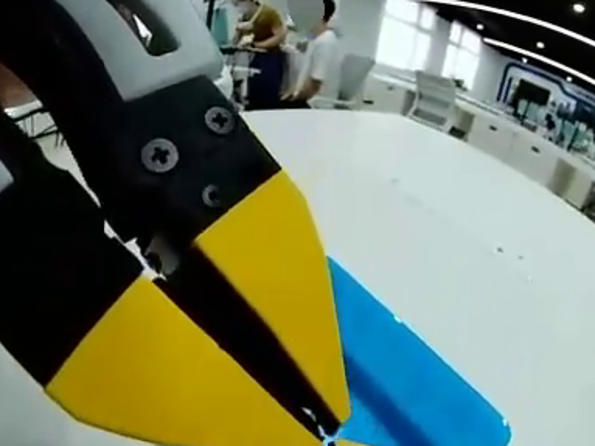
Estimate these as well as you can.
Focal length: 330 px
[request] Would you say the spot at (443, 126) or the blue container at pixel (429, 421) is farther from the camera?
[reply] the spot at (443, 126)
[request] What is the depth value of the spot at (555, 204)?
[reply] 61.3cm
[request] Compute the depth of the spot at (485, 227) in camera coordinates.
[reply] 41.4cm
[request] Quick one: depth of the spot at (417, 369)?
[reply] 15.9cm
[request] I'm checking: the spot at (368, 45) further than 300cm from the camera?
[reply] yes
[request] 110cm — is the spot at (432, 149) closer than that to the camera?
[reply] yes
